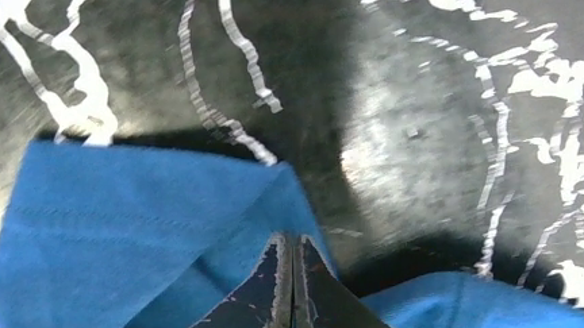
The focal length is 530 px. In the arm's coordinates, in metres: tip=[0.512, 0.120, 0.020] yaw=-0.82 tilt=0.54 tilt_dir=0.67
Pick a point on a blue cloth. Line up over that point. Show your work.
Blue cloth: at (123, 239)
Going straight down, the gripper lands at: (291, 235)
Error right in the picture: about -0.043 m
Error up in the picture: about 0.010 m
Picture right, in the arm's axes = (cos(yaw), sin(yaw)) = (cos(-0.82), sin(-0.82)) = (0.682, -0.731)
Picture up, in the arm's axes = (-sin(yaw), cos(yaw)) = (0.731, 0.682)
Move = error right * picture right + error up * picture up = -0.043 * (0.682, -0.731) + 0.010 * (0.731, 0.682) = (-0.022, 0.038) m
Goal = tip + move = (0.512, 0.120) + (-0.022, 0.038) = (0.490, 0.158) m
Length of the move = sqrt((-0.022)^2 + 0.038^2) = 0.044 m
Lined up before the move (within 0.02 m)? 0.044 >= 0.02, so no
